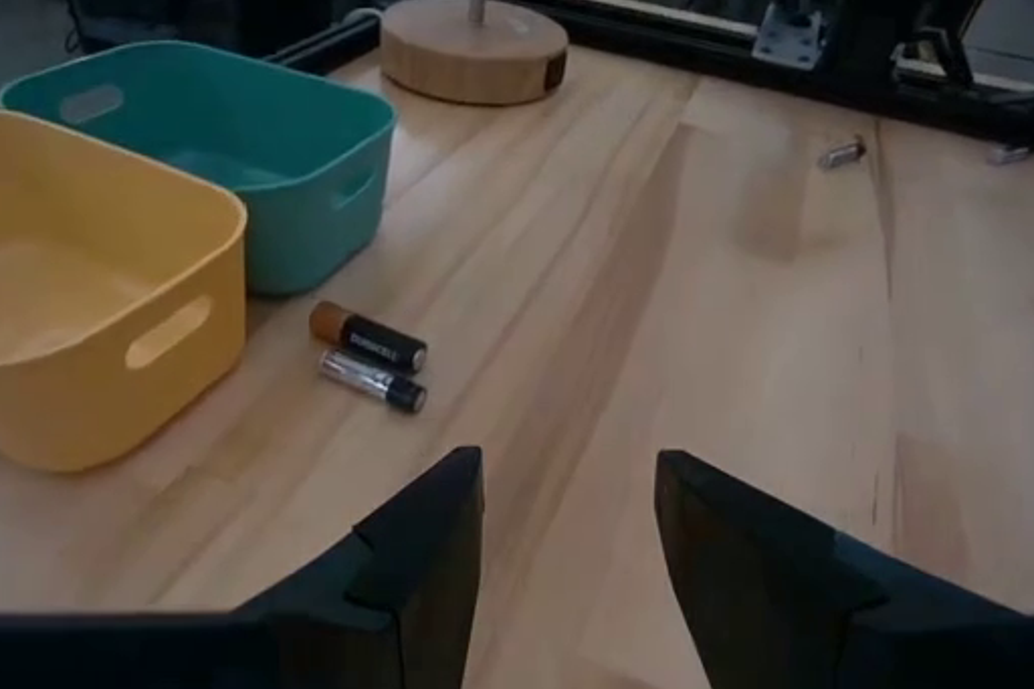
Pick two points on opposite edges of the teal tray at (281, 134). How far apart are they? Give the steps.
Physical size ≈ 15.9 cm
Opposite edges: (118, 48), (374, 236)
Size in the image = sqrt((374 - 118)^2 + (236 - 48)^2) = 318 px
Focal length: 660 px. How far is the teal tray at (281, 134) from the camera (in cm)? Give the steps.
Distance = focal length * physical size / size in the image = 660 * 15.9 / 318 = 33.0 cm
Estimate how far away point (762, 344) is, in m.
0.296
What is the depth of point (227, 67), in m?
0.326
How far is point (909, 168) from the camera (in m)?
0.453
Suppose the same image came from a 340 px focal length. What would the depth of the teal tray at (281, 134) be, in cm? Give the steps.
Distance = focal length * physical size / size in the image = 340 * 15.9 / 318 = 17.0 cm
